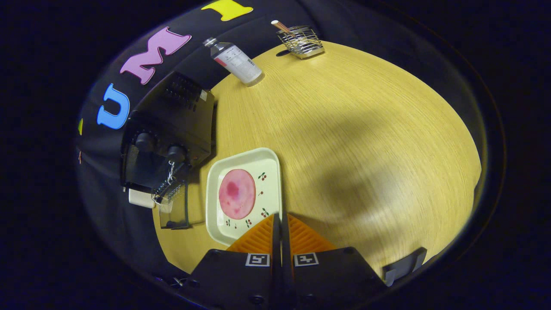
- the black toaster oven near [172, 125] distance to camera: 17.6 centimetres
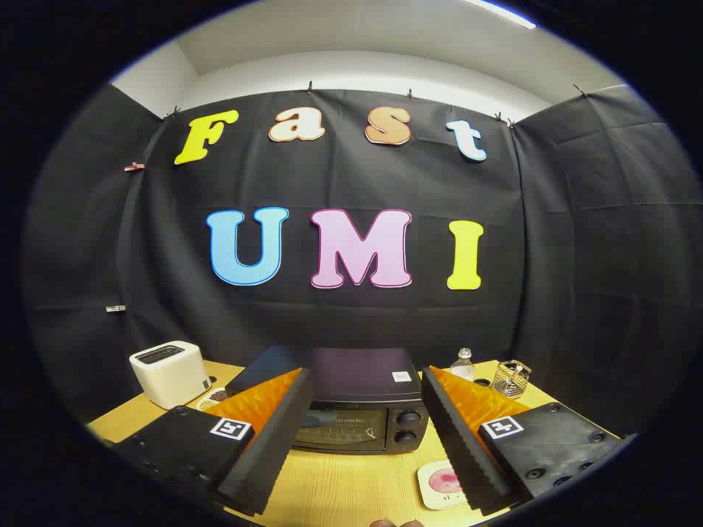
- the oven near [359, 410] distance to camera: 28.9 centimetres
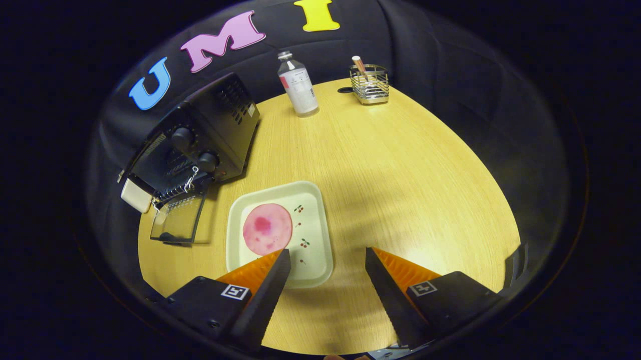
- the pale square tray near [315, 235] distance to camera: 19.2 centimetres
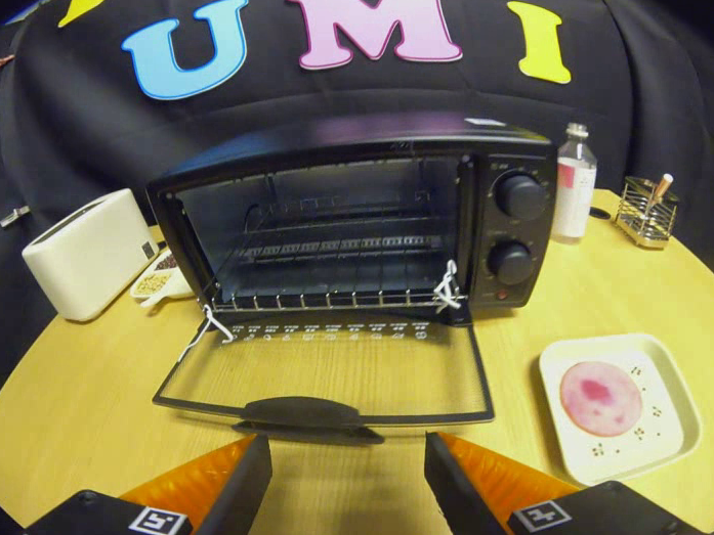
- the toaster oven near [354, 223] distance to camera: 40.7 centimetres
